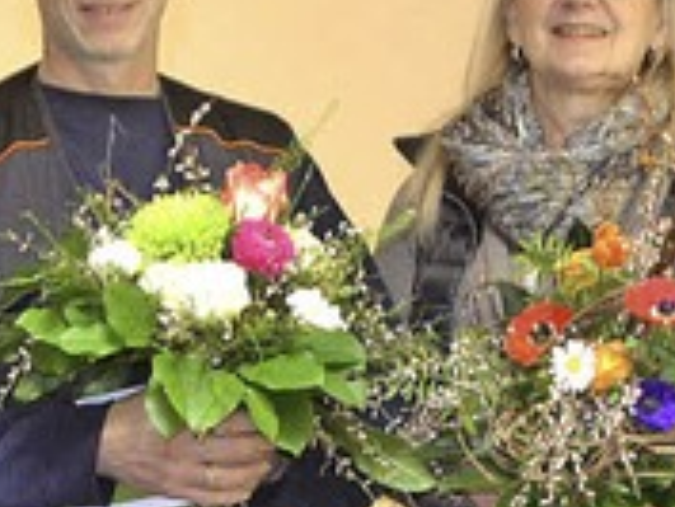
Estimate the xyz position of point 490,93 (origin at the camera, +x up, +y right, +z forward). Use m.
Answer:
(0.19, 0.18, 2.28)

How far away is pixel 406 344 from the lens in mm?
1860

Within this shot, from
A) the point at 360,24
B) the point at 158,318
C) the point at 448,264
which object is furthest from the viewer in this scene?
the point at 360,24

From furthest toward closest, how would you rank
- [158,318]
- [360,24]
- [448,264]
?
[360,24] → [448,264] → [158,318]

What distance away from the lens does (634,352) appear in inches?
73.1

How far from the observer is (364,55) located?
651 cm

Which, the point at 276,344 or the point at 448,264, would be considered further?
the point at 448,264

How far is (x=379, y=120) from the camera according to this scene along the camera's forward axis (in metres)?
6.54

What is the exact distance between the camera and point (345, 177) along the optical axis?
646 centimetres

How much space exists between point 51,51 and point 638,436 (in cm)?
75

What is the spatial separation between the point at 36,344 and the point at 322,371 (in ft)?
0.92

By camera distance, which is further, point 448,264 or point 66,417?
point 448,264

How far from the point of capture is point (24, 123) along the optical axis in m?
1.97

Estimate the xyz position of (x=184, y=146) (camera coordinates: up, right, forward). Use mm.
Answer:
(115, -166, 2004)

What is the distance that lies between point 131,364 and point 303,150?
12.8 inches

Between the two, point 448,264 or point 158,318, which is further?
point 448,264

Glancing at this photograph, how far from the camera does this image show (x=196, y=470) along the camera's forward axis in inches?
69.3

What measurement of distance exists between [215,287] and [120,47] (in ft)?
1.41

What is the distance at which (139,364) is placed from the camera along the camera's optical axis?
1.76 meters

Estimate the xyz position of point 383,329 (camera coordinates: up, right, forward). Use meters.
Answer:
(-0.08, 0.04, 1.85)

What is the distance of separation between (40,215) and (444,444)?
48cm

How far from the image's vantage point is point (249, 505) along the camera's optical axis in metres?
1.92

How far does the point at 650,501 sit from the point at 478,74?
0.64m
